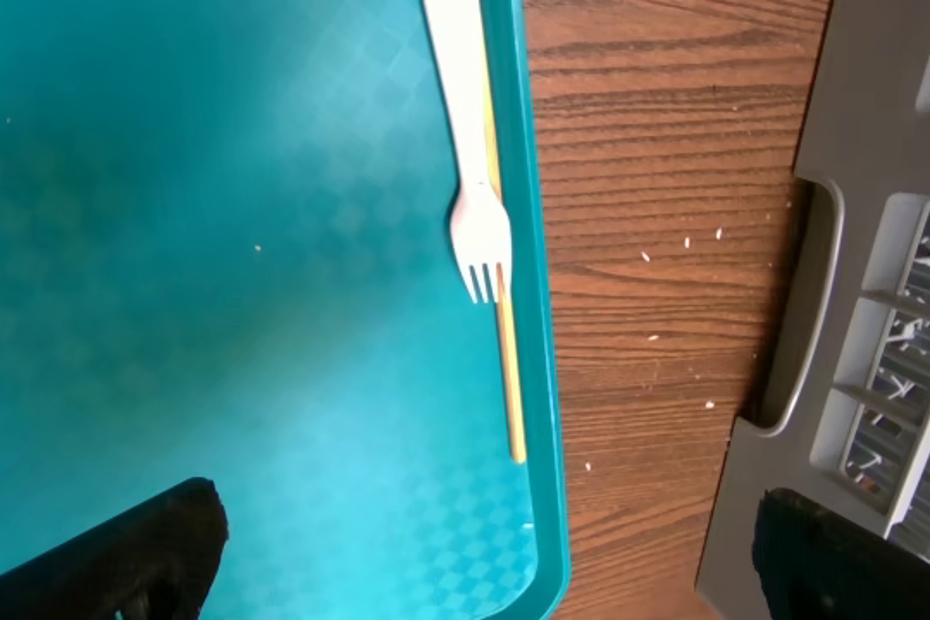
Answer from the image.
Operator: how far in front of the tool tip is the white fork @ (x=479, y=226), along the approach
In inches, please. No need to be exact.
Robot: ~6 in.
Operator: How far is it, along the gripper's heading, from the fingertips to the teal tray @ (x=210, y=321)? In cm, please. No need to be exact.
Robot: ~13 cm.
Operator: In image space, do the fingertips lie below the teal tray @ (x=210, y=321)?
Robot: Yes.
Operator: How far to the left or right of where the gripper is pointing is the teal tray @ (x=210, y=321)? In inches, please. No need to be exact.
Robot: Left 4 in.
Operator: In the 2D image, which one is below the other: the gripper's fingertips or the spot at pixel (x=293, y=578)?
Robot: The spot at pixel (x=293, y=578).
